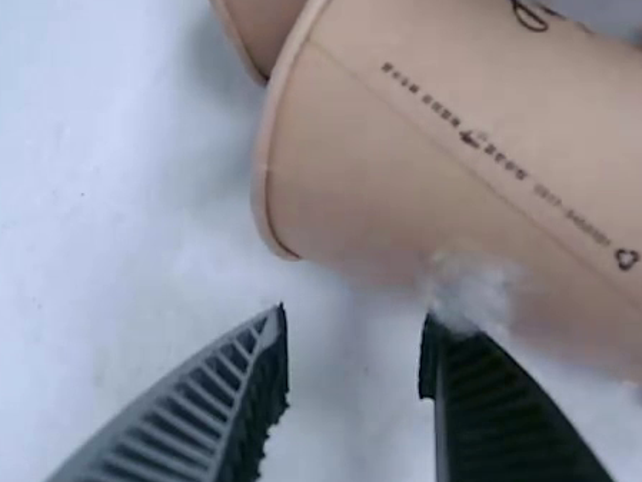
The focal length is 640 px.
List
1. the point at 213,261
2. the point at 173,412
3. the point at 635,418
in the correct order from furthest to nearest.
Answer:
the point at 213,261 → the point at 635,418 → the point at 173,412

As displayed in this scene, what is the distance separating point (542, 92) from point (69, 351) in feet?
0.558

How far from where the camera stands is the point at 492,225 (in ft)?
0.337

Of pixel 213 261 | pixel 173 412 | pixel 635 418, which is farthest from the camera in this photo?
pixel 213 261

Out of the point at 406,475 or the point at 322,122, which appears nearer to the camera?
the point at 322,122

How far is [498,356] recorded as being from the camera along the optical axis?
111 mm

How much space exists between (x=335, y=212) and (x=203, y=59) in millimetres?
132

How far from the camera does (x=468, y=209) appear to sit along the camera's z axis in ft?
0.339

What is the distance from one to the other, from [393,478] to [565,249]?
0.274ft

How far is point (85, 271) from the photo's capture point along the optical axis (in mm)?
218

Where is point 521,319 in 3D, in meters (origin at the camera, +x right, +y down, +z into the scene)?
(0.034, 0.013, 0.109)

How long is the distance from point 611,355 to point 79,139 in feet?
0.649

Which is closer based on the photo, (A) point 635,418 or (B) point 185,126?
(A) point 635,418

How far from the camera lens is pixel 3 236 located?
0.238 metres

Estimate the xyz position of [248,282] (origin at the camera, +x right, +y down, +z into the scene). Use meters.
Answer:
(-0.022, 0.012, 0.192)

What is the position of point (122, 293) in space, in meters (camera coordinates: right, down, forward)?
(-0.064, 0.017, 0.209)

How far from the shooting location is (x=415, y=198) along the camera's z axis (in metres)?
0.106

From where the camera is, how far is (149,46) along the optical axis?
23.8 centimetres

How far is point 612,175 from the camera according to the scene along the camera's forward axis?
9.6cm

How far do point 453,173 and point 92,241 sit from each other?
6.08 inches

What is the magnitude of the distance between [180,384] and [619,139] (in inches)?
3.08

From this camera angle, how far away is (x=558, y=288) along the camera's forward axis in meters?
0.102

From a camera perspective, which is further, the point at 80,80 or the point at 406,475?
the point at 80,80
